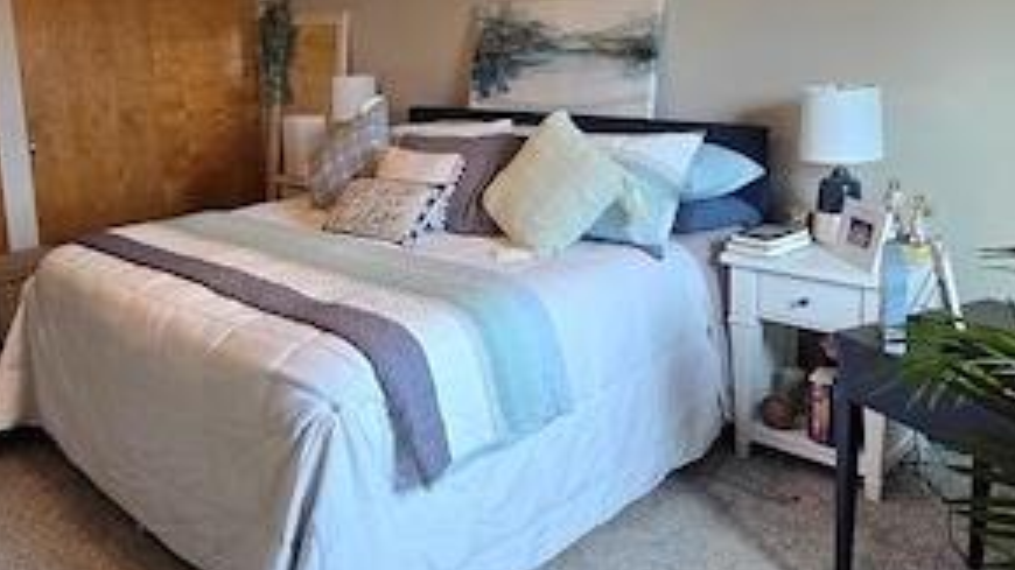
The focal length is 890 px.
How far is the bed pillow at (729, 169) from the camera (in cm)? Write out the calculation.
Edge pixels: (686, 176), (765, 176)
True size ≈ 28.3 cm
Size in pixels = 765 - 686 = 79 px
Distance = focal length × true size / size in pixels = 890 × 28.3 / 79 = 318.8 cm
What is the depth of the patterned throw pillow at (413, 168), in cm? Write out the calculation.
Edge pixels: (377, 160), (462, 171)
True size ≈ 32.5 cm
Size in pixels = √((462 - 377)² + (171 - 160)²) = 86 px
Distance = focal length × true size / size in pixels = 890 × 32.5 / 86 = 336.3 cm
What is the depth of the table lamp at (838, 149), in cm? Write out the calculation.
Edge pixels: (839, 84), (839, 213)
True size ≈ 39.7 cm
Size in pixels = 213 - 84 = 129 px
Distance = focal length × true size / size in pixels = 890 × 39.7 / 129 = 273.9 cm
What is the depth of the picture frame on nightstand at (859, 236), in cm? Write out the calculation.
Edge pixels: (870, 202), (851, 265)
True size ≈ 20.2 cm
Size in pixels = √((870 - 851)² + (265 - 202)²) = 66 px
Distance = focal length × true size / size in pixels = 890 × 20.2 / 66 = 272.4 cm
